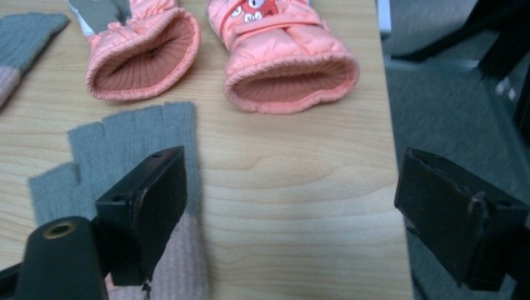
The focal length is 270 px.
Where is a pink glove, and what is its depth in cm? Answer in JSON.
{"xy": [291, 70], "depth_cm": 18.7}
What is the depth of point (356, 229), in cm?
16.2
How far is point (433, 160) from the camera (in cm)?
8.3
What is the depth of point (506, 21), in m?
0.957
